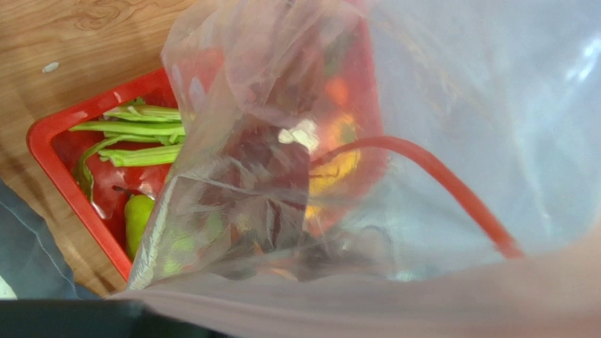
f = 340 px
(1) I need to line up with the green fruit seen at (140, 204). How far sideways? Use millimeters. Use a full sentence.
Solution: The left/right gap between the gripper fingers and the green fruit seen at (140, 204) measures 150 millimeters to the left.
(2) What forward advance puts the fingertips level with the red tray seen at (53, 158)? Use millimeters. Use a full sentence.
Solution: The fingertips would draw level with the red tray seen at (53, 158) after a forward move of 105 millimeters.
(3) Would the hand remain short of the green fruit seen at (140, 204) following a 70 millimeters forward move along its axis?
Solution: yep
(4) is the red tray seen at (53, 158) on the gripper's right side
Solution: nope
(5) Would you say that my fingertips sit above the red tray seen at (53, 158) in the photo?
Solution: Nope.
